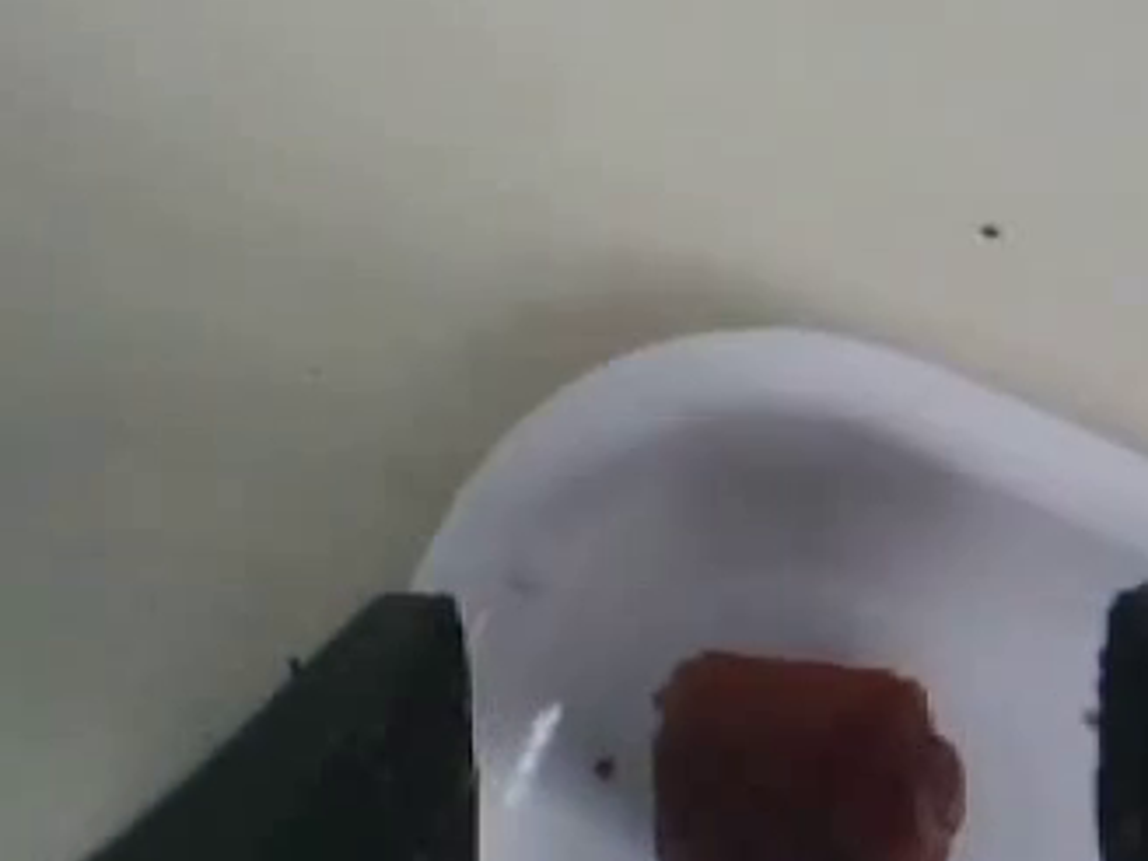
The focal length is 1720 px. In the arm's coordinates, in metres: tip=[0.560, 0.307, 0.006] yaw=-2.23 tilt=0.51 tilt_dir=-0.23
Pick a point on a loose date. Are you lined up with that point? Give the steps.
Loose date: pixel (806, 810)
Going straight down, the gripper lands at: (820, 698)
Gap right in the picture ≈ 0.000 m
Gap up in the picture ≈ -0.008 m
Picture right, in the arm's axes = (cos(yaw), sin(yaw)) = (cos(-2.23), sin(-2.23)) = (-0.612, -0.790)
Picture up, in the arm's axes = (-sin(yaw), cos(yaw)) = (0.790, -0.612)
Move = gap right × picture right + gap up × picture up = 0.000 × (-0.612, -0.790) + (-0.008) × (0.790, -0.612) = (-0.006, 0.005) m
Target = tip + move = (0.560, 0.307) + (-0.006, 0.005) = (0.554, 0.312) m
Length of the move = √((-0.006)² + 0.005²) = 0.008 m
Lined up (within 0.02 m)? 0.008 < 0.02, so yes
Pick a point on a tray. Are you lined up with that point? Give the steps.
Tray: pixel (712, 407)
Going straight down, the gripper lands at: (820, 698)
Gap right in the picture ≈ -0.012 m
Gap up in the picture ≈ 0.021 m
Picture right, in the arm's axes = (cos(yaw), sin(yaw)) = (cos(-2.23), sin(-2.23)) = (-0.612, -0.790)
Picture up, in the arm's axes = (-sin(yaw), cos(yaw)) = (0.790, -0.612)
Move = gap right × picture right + gap up × picture up = -0.012 × (-0.612, -0.790) + 0.021 × (0.790, -0.612) = (0.024, -0.003) m
Target = tip + move = (0.560, 0.307) + (0.024, -0.003) = (0.584, 0.304) m
Length of the move = √(0.024² + (-0.003)²) = 0.024 m
Lined up (within 0.02 m)? 0.024 ≥ 0.02, so no
